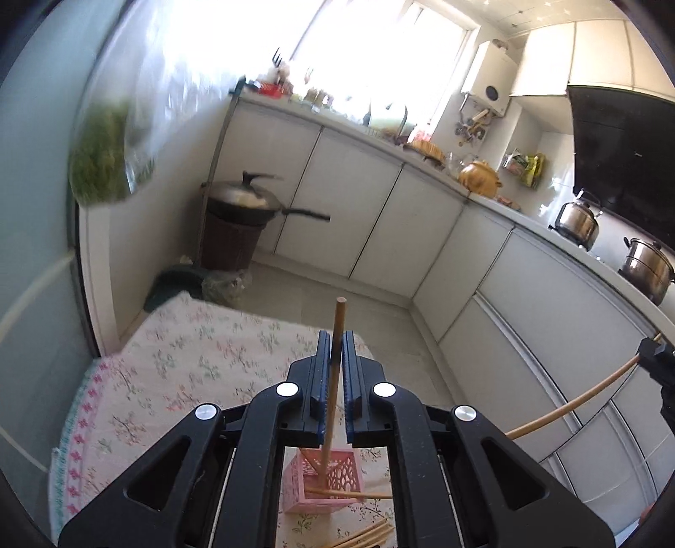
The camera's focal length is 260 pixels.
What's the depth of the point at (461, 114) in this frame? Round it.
139 cm.
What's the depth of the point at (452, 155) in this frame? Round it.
141 cm.
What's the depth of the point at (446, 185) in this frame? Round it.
114 cm.
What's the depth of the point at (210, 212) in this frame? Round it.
84 cm.
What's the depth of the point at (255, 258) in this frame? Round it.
125 cm.
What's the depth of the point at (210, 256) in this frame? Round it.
94 cm.
